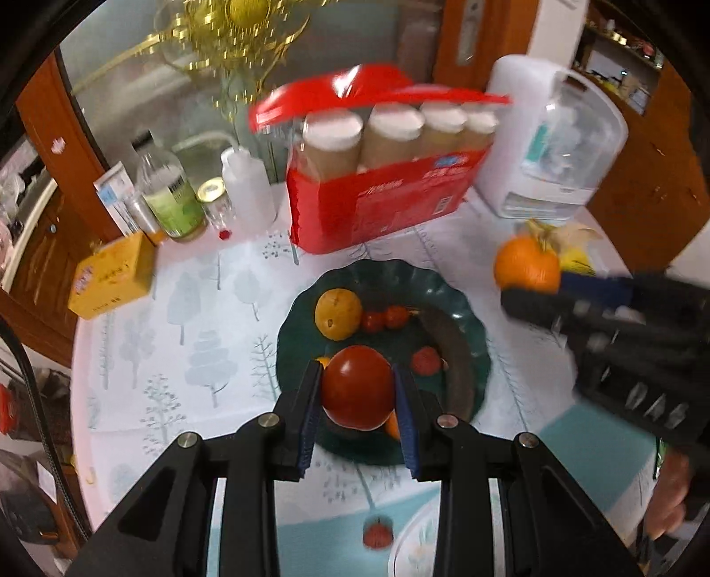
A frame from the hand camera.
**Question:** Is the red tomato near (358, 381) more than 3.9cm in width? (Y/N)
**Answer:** N

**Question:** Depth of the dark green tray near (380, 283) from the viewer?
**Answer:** Somewhere near 33cm.

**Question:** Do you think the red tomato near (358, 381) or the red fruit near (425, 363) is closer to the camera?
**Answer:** Should be the red tomato.

